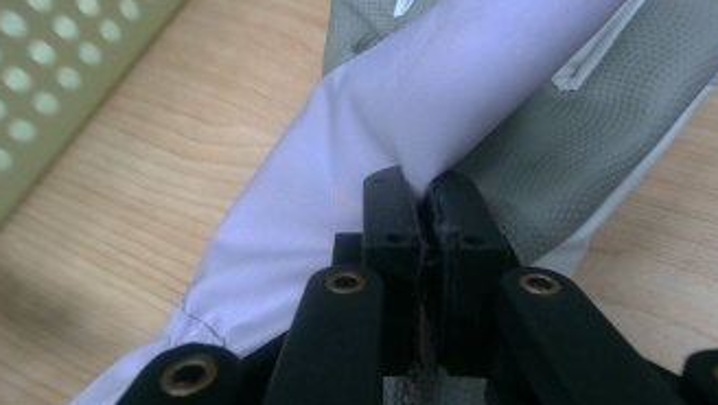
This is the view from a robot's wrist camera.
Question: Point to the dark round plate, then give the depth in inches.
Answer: not in this picture

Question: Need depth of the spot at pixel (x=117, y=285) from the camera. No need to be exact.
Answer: 7 in

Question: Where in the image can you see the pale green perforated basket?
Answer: (x=12, y=66)

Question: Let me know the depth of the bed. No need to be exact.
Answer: bed not visible

